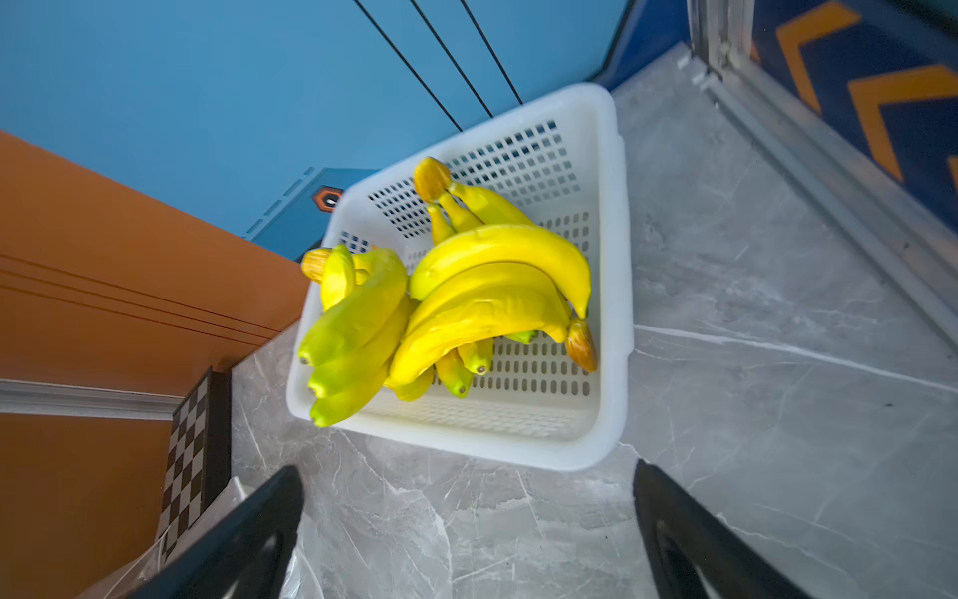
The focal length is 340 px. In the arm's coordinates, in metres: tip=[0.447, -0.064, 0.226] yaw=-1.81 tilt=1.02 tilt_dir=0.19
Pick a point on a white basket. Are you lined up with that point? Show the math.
White basket: pixel (520, 429)
Going straight down, the gripper lands at: (591, 471)
Offset right in the image: about -0.052 m
Offset up in the image: about 0.022 m
Image right, in the arm's axes = (cos(yaw), sin(yaw)) = (cos(-1.81), sin(-1.81)) = (-0.237, -0.972)
Image up, in the arm's axes = (-sin(yaw), cos(yaw)) = (0.972, -0.237)
Move = offset right * image right + offset up * image up = -0.052 * (-0.237, -0.972) + 0.022 * (0.972, -0.237) = (0.034, 0.045) m
Target = tip + move = (0.447, -0.064) + (0.034, 0.045) = (0.481, -0.019) m
Length of the move = sqrt(0.034^2 + 0.045^2) = 0.056 m
Lined up (within 0.02 m)? 0.056 >= 0.02, so no
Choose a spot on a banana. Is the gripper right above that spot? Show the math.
Banana: pixel (534, 246)
Going straight down, the gripper lands at: (591, 471)
Offset right in the image: about -0.027 m
Offset up in the image: about 0.149 m
Image right, in the arm's axes = (cos(yaw), sin(yaw)) = (cos(-1.81), sin(-1.81)) = (-0.237, -0.972)
Image up, in the arm's axes = (-sin(yaw), cos(yaw)) = (0.972, -0.237)
Move = offset right * image right + offset up * image up = -0.027 * (-0.237, -0.972) + 0.149 * (0.972, -0.237) = (0.151, -0.009) m
Target = tip + move = (0.447, -0.064) + (0.151, -0.009) = (0.598, -0.073) m
Length of the move = sqrt(0.151^2 + (-0.009)^2) = 0.151 m
Lined up (within 0.02 m)? 0.151 >= 0.02, so no
